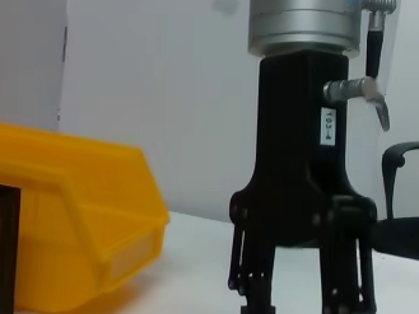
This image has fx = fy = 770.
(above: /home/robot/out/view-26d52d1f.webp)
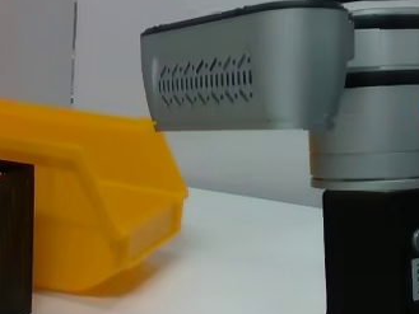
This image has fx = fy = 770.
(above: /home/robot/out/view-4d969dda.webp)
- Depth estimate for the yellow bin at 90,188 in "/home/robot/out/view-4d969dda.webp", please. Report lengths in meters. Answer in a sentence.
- The distance from the camera to the yellow bin at 90,188 in "/home/robot/out/view-4d969dda.webp" is 0.55 metres.
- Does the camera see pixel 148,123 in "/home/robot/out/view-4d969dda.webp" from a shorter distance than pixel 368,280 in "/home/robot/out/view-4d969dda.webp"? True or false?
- false
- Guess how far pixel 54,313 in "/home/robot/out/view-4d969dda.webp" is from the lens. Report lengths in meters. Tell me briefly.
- The depth of pixel 54,313 in "/home/robot/out/view-4d969dda.webp" is 0.56 metres.
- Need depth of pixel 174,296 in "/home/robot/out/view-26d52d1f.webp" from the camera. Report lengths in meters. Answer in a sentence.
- The range from the camera to pixel 174,296 in "/home/robot/out/view-26d52d1f.webp" is 0.67 metres.
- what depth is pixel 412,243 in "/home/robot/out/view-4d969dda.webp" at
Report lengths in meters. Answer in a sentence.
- Along the camera's viewing axis, pixel 412,243 in "/home/robot/out/view-4d969dda.webp" is 0.29 metres out.
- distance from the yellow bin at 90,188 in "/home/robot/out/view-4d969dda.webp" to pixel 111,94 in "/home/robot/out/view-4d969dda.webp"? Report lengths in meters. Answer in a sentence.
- distance from the yellow bin at 90,188 in "/home/robot/out/view-4d969dda.webp" to pixel 111,94 in "/home/robot/out/view-4d969dda.webp" is roughly 0.42 metres
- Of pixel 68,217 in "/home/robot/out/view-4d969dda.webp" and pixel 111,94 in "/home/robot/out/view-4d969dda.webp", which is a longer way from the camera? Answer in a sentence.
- Of pixel 68,217 in "/home/robot/out/view-4d969dda.webp" and pixel 111,94 in "/home/robot/out/view-4d969dda.webp", the one with the larger depth is pixel 111,94 in "/home/robot/out/view-4d969dda.webp".
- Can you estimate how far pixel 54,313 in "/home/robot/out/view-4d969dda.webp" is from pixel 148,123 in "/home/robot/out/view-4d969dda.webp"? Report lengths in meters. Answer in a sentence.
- In the real scene, pixel 148,123 in "/home/robot/out/view-4d969dda.webp" and pixel 54,313 in "/home/robot/out/view-4d969dda.webp" are separated by 0.19 metres, point to point.
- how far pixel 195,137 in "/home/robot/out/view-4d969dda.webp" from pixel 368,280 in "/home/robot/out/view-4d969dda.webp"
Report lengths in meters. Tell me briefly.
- From pixel 195,137 in "/home/robot/out/view-4d969dda.webp" to pixel 368,280 in "/home/robot/out/view-4d969dda.webp" it is 0.65 metres.
